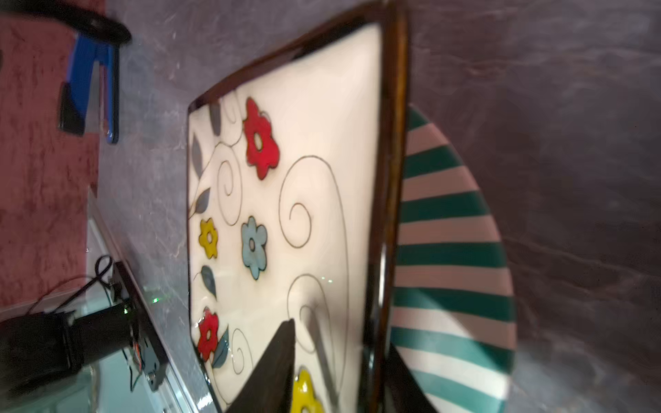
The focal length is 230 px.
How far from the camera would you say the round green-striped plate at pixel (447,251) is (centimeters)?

~10.3 cm

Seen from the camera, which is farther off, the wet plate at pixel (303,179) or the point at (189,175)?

the point at (189,175)

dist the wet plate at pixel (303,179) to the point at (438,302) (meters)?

~0.083 m

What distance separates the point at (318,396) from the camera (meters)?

~0.103 m

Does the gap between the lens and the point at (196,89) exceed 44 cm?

no

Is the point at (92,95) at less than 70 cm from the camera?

yes

